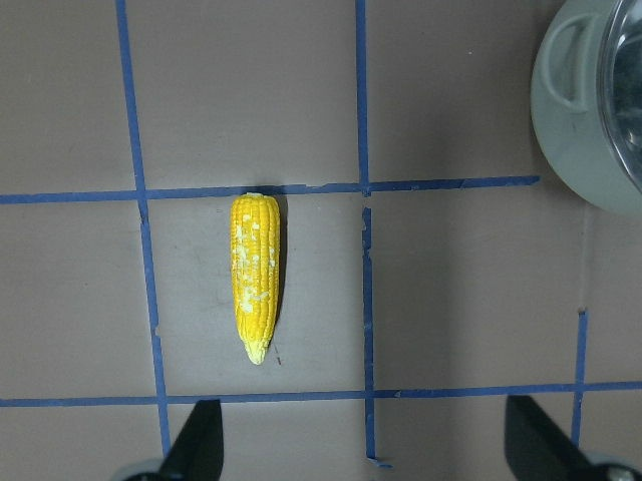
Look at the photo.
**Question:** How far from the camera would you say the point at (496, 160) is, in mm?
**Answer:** 486 mm

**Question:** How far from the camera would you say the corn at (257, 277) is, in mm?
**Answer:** 461 mm

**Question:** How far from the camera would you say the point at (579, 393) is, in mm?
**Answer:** 534 mm

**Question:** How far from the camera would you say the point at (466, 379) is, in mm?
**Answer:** 531 mm

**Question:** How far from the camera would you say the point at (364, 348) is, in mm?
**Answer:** 525 mm

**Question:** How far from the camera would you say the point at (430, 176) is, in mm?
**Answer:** 489 mm

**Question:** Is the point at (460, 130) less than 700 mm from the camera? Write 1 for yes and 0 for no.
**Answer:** 1

